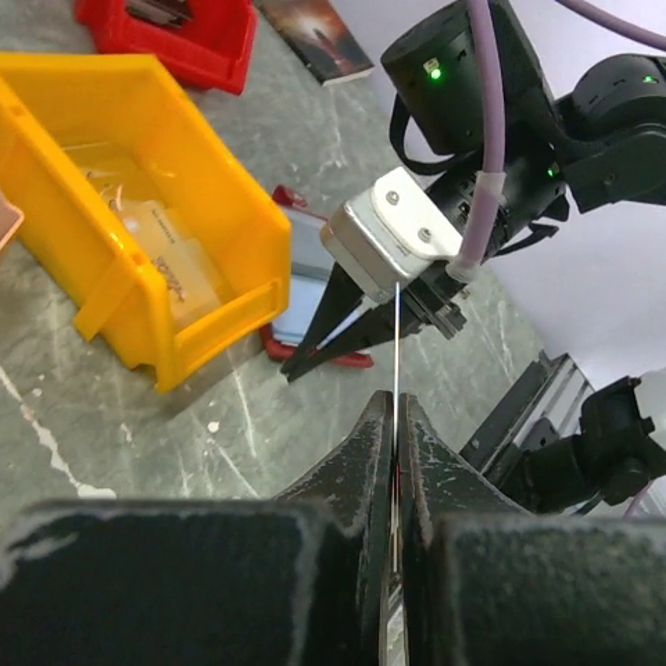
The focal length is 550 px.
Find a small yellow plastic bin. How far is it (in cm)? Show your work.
Position in the image: (47, 104)
Endpoints: (28, 247), (208, 124)
Apparent size = sqrt((208 - 28)^2 + (247 - 124)^2) = 218 px
True size: about 13.0 cm
Depth = focal length * true size / apparent size = 550 * 13.0 / 218 = 32.8 cm
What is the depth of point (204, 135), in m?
0.345
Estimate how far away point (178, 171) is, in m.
0.364
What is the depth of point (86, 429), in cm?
28.3
